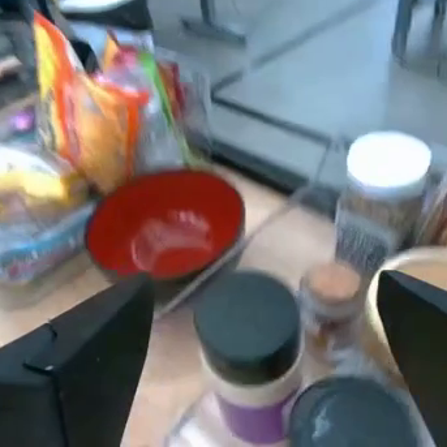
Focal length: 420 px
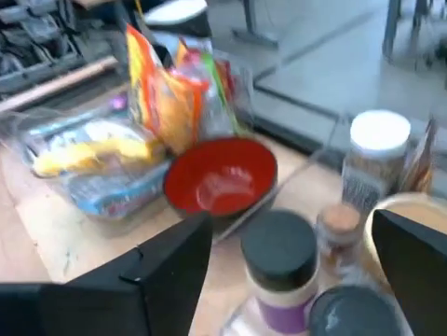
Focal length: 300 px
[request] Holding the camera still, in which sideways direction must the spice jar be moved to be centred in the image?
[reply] left
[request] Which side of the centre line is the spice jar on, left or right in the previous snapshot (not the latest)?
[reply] right
